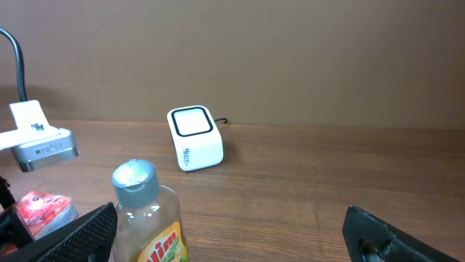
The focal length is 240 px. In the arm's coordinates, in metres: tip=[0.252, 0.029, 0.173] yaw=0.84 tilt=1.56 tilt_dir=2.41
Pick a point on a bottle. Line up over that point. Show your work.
Bottle: at (149, 239)
Where the gripper would land: below the picture
Gap right in the picture ≈ -0.064 m
Gap up in the picture ≈ 0.056 m
Picture right, in the arm's axes = (cos(yaw), sin(yaw)) = (cos(0.84), sin(0.84)) = (0.667, 0.745)
Picture up, in the arm's axes = (-sin(yaw), cos(yaw)) = (-0.745, 0.667)
Move = gap right * picture right + gap up * picture up = -0.064 * (0.667, 0.745) + 0.056 * (-0.745, 0.667) = (-0.084, -0.010) m
New position = tip + move = (0.252, 0.029) + (-0.084, -0.010) = (0.168, 0.019) m
Distance to move = sqrt((-0.084)^2 + (-0.010)^2) = 0.085 m
Lined up to begin with (within 0.02 m)? 0.085 >= 0.02, so no
